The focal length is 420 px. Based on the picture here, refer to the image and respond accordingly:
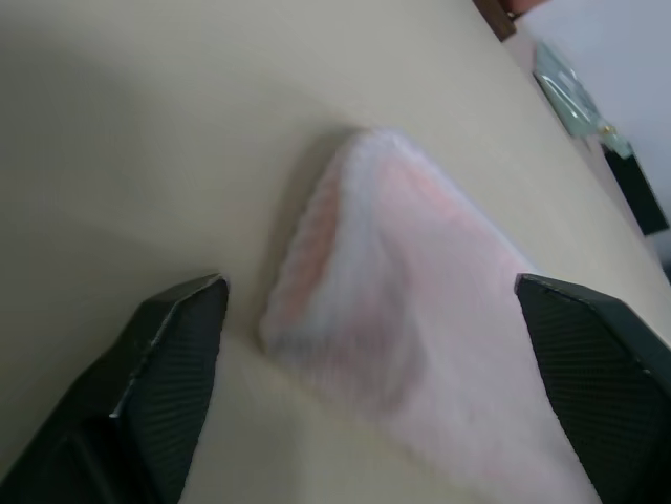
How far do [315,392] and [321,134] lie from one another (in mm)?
81

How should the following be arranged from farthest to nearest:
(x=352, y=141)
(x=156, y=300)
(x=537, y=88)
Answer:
(x=537, y=88) > (x=352, y=141) > (x=156, y=300)

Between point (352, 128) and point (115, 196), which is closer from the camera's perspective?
point (115, 196)

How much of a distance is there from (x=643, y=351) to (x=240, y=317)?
0.08 meters

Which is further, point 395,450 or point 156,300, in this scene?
point 395,450

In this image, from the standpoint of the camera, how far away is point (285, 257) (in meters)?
0.11

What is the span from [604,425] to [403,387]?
2.27 inches

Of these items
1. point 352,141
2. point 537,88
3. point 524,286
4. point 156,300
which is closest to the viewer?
point 156,300

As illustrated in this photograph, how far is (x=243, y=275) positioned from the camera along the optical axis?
100 mm

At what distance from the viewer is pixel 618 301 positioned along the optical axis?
0.244ft

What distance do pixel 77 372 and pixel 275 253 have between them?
5.1 cm

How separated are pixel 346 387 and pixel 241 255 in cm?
4.3

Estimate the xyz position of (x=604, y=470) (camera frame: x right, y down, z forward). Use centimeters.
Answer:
(4.5, 3.6, 6.8)

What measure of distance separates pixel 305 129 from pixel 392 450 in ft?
0.33

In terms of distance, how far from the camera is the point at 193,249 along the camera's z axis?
94 millimetres

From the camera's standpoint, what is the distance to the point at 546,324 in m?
0.09

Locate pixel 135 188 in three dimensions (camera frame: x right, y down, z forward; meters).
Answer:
(-0.043, -0.014, 0.088)

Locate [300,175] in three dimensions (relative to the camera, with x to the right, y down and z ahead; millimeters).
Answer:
(-10, -23, 123)

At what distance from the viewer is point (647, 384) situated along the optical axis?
0.195 feet

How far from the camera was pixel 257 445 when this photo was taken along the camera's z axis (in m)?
0.09

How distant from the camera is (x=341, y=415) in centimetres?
10.5

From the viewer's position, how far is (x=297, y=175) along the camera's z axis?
0.12 m

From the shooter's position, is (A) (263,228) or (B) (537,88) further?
(B) (537,88)
